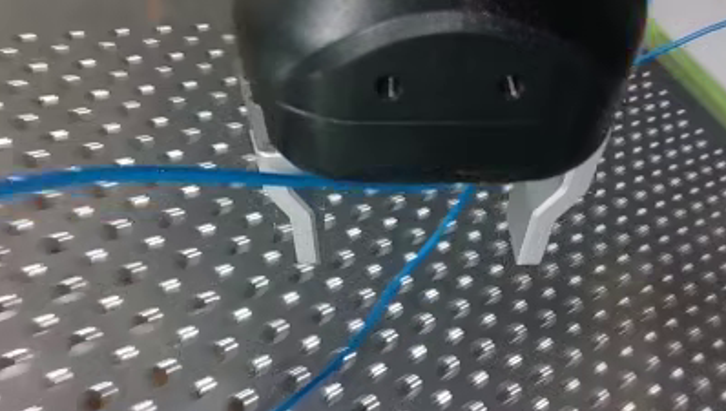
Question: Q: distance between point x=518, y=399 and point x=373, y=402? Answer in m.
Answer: 0.064 m

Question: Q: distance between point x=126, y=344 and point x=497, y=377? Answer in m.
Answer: 0.143 m

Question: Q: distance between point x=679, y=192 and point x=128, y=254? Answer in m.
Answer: 0.321 m

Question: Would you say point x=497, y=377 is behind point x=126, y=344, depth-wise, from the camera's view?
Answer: yes

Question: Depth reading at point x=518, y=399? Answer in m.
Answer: 0.225 m

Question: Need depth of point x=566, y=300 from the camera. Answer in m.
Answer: 0.265 m

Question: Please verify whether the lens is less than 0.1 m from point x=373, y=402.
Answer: no

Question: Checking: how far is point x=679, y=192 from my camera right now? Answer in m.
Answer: 0.348 m

